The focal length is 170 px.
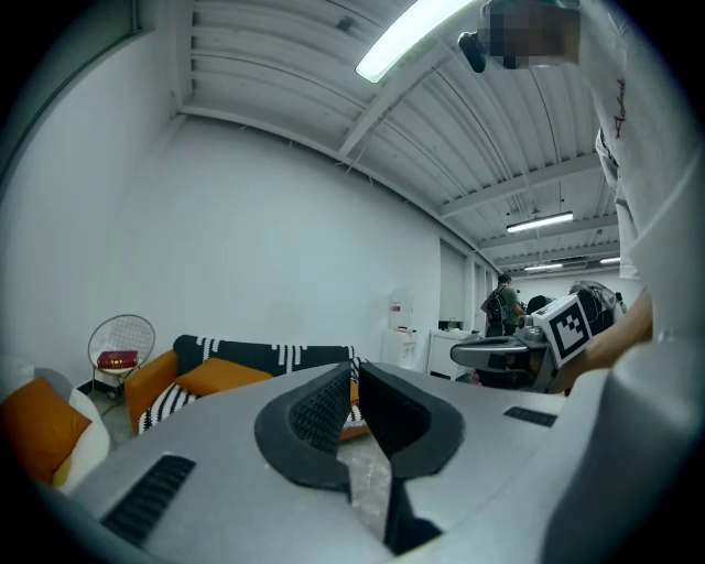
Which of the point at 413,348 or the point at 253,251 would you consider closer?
the point at 253,251

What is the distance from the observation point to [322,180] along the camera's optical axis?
5.590 ft

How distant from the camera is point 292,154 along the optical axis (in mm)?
1535

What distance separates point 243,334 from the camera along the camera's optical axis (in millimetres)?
1191

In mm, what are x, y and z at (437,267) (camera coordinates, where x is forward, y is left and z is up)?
(2690, -1444, 220)

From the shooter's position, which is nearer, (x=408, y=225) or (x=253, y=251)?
(x=253, y=251)

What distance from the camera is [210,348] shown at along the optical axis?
98.2 cm

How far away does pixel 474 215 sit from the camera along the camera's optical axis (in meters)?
2.590

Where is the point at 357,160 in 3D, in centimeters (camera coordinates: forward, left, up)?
(170.0, -3.8, 140.1)

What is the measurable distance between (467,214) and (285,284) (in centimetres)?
321.2

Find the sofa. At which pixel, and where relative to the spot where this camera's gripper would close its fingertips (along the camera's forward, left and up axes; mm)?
[259, 355], offset (1059, 772, -557)

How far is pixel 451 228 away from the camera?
9.364ft

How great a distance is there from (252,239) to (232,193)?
0.497 metres

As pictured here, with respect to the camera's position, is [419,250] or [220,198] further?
[419,250]

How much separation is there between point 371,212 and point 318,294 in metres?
1.243

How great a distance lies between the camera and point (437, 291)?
262.2 centimetres

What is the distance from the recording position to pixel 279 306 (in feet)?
4.495

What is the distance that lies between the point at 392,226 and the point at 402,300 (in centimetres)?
103.8
